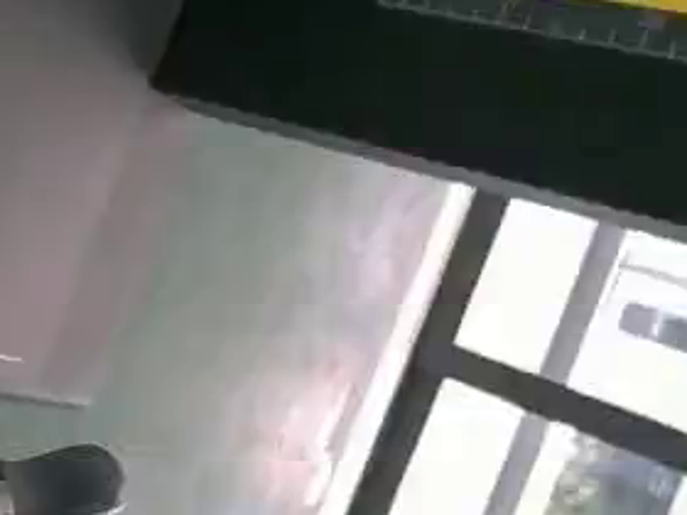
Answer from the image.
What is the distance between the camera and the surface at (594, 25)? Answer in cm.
34.2 cm

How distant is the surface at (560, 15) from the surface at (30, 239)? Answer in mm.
195 mm

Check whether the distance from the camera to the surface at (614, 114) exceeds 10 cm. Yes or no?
yes

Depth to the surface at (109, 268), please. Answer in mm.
427 mm

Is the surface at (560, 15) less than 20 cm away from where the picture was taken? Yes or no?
no

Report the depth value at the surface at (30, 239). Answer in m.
0.381 m

